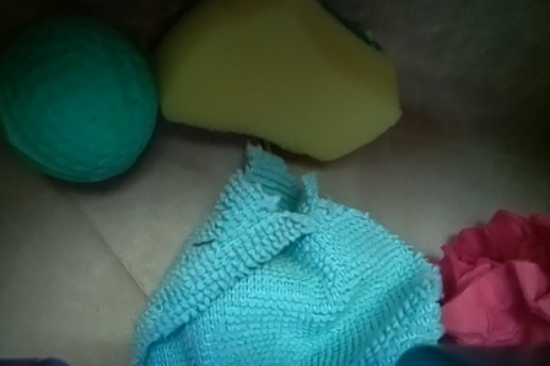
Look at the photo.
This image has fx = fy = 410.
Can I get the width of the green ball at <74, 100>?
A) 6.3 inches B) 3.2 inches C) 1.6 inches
C) 1.6 inches
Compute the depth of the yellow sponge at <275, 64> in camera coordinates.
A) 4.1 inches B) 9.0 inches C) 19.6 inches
A) 4.1 inches
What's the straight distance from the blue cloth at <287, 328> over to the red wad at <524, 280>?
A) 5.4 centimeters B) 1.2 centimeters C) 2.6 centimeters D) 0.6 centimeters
A) 5.4 centimeters
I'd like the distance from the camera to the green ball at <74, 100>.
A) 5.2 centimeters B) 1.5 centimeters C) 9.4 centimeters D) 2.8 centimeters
C) 9.4 centimeters
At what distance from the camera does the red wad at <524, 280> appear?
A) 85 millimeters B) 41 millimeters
A) 85 millimeters
